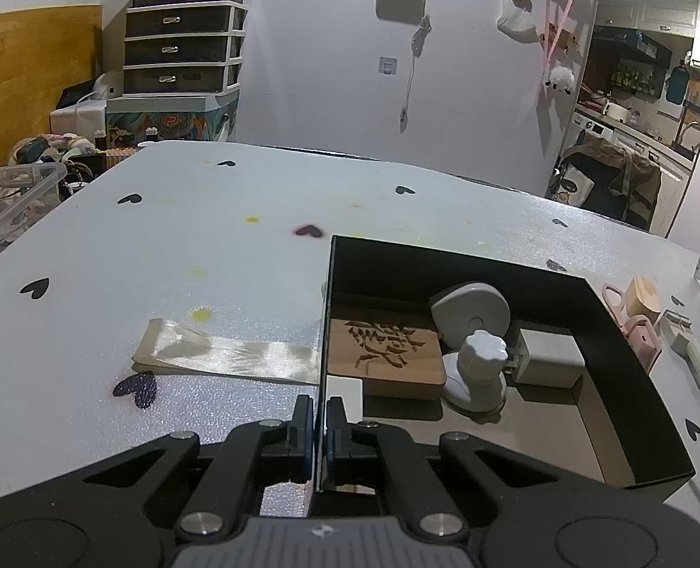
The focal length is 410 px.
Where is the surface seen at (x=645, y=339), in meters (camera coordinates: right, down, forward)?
(0.263, 0.044, 0.287)

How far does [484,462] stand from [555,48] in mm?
1418

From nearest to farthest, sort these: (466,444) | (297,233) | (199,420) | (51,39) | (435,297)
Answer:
(466,444), (199,420), (435,297), (297,233), (51,39)

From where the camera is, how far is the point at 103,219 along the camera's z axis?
37.1 cm

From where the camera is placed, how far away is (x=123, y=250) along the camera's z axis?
32.7cm

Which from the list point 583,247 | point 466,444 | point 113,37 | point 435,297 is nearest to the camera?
point 466,444

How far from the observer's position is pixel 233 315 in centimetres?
28.1

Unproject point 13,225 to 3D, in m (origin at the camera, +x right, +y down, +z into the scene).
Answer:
(-0.425, -0.084, 0.384)

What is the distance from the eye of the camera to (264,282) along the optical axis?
12.56 inches

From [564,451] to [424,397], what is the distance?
104 millimetres

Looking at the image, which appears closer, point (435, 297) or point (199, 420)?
point (199, 420)

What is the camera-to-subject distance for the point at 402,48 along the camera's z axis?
3.654ft

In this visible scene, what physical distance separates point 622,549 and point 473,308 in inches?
8.81

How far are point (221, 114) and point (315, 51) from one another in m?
0.363

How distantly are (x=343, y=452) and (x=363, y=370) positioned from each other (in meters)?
0.138

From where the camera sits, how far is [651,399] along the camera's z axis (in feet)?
0.598

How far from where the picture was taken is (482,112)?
1208mm

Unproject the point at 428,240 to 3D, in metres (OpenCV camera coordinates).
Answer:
(0.083, -0.046, 0.425)

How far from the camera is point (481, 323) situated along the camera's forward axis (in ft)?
0.872

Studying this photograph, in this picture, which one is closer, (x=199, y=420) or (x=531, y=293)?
(x=199, y=420)

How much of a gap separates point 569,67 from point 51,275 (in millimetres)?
1461

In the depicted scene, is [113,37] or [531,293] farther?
[113,37]

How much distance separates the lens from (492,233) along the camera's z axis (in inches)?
18.73
